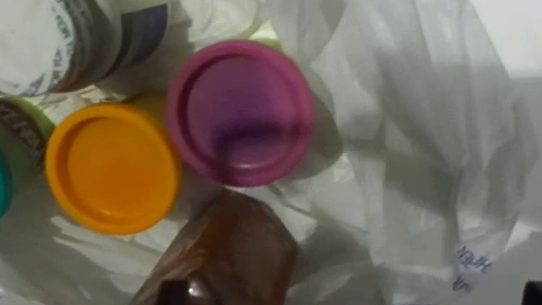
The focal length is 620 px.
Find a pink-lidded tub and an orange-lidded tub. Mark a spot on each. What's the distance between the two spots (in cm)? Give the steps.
Pink-lidded tub: at (242, 113), depth: about 21.2 cm
Orange-lidded tub: at (113, 169), depth: about 23.3 cm
Gap across the image: about 5.2 cm
Depth gap = 23.3 - 21.2 = 2.1 cm
Distance = sqrt(gap across the image^2 + depth gap^2) = sqrt(5.2^2 + 2.1^2) = 5.6 cm
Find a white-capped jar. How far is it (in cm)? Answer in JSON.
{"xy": [16, 25], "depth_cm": 18.1}
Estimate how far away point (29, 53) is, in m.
0.184
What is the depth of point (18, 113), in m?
0.268
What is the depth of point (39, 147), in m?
0.274
